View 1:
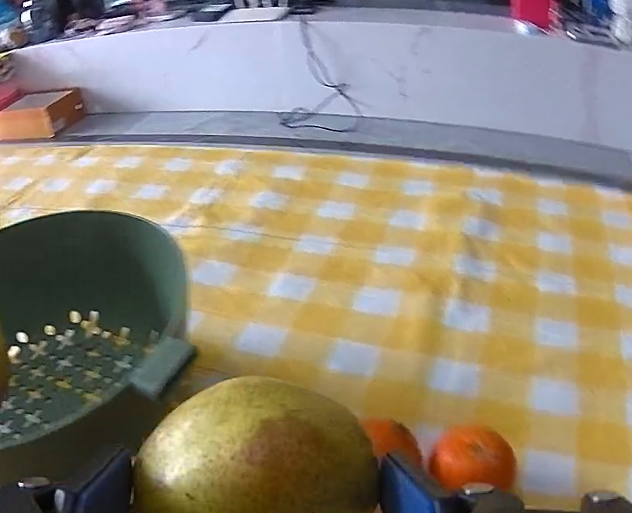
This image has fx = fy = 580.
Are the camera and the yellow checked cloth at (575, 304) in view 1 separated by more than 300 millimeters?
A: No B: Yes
B
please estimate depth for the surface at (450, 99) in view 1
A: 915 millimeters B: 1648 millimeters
B
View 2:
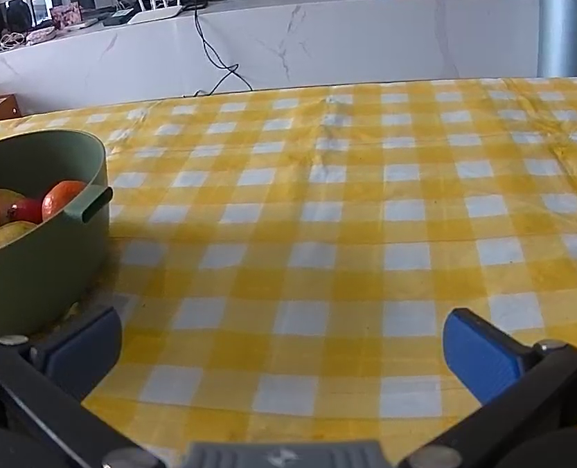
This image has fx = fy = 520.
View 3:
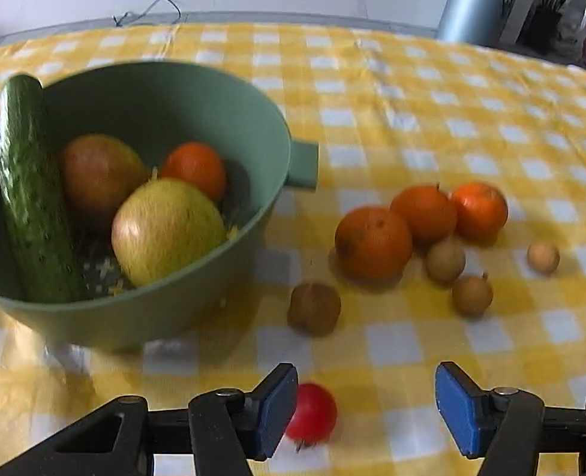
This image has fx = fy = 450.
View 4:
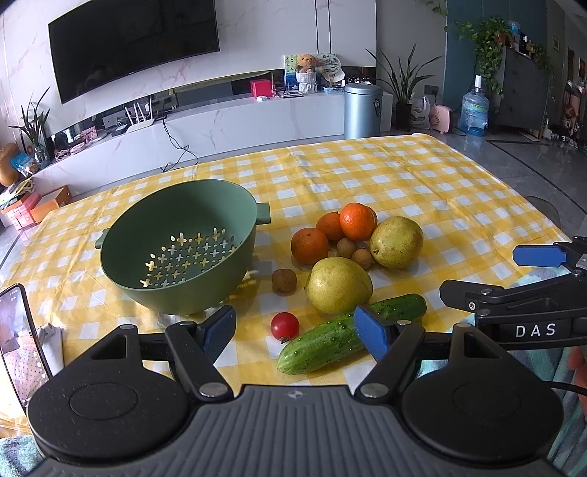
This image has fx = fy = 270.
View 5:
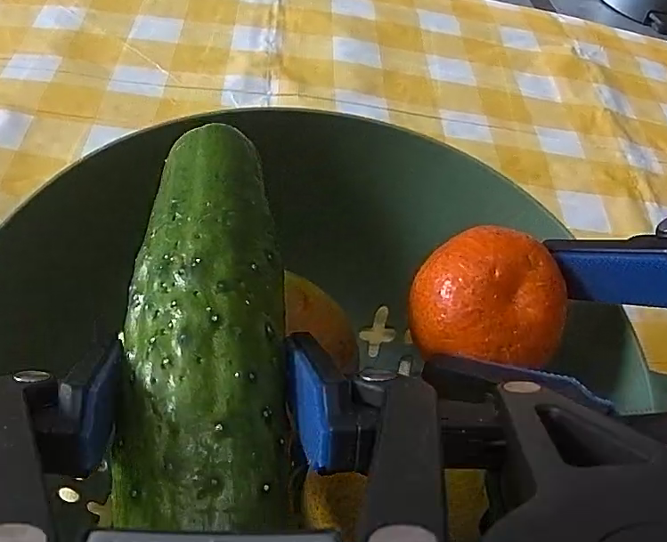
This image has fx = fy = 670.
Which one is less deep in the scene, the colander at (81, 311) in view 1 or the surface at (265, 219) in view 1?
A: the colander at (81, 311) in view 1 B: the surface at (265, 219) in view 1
A
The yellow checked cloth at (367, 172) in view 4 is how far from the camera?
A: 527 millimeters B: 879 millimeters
A
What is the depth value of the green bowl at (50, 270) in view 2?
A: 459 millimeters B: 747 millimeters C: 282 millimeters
C
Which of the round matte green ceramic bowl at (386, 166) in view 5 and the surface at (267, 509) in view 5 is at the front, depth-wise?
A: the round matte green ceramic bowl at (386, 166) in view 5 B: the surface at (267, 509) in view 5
B
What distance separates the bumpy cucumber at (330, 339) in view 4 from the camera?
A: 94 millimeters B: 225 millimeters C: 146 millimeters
B
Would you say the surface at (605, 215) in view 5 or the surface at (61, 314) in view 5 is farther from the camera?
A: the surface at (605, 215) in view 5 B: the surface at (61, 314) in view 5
A
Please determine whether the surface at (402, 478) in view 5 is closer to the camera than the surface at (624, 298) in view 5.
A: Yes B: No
A
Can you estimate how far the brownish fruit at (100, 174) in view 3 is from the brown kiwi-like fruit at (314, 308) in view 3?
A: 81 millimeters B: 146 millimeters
B
